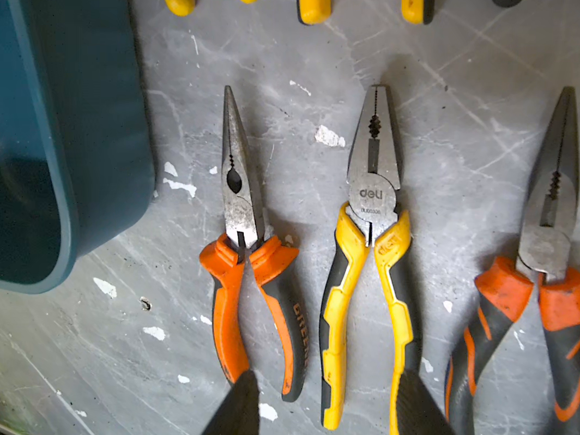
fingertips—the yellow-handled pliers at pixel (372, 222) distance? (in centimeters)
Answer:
7.9 cm
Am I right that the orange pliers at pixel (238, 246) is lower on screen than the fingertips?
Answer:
no
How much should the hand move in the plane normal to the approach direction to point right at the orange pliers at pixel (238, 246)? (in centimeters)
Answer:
4.4 cm to the left / 2.7 cm down
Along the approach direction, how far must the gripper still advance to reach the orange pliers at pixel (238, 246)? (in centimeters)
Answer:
9.6 cm
